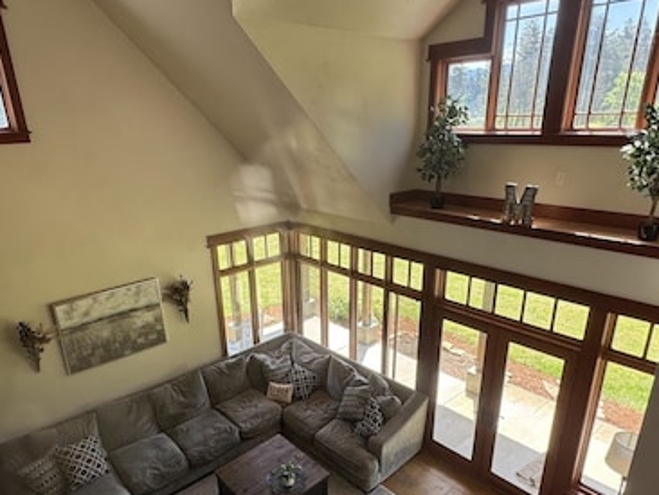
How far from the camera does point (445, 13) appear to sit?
4.64 m

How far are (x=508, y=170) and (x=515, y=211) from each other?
526mm

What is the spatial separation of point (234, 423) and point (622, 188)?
4.58 meters

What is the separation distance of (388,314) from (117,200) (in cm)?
339

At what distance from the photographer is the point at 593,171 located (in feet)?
13.0

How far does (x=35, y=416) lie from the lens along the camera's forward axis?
4.83 m

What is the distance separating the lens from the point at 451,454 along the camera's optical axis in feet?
17.3

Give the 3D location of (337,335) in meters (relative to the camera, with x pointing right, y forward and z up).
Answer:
(0.11, 6.80, -1.31)

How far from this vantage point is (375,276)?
5.91 meters

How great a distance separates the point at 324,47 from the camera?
401cm

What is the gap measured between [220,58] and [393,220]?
7.82ft

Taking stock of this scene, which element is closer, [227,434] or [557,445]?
[557,445]

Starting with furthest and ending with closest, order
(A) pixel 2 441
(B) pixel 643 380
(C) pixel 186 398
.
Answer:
1. (C) pixel 186 398
2. (A) pixel 2 441
3. (B) pixel 643 380

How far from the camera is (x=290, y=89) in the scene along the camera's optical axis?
12.9 ft

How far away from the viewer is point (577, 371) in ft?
13.4

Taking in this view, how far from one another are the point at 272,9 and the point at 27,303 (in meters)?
3.69

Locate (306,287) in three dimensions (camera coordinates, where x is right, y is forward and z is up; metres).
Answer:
(-0.35, 7.08, -0.63)

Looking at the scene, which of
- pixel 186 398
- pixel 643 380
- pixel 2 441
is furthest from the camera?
pixel 186 398

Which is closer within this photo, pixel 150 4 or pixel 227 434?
pixel 150 4

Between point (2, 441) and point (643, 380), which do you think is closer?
point (643, 380)

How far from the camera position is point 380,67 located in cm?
455

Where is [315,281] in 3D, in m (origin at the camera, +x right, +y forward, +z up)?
(-0.21, 6.92, -0.53)

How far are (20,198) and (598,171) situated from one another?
204 inches
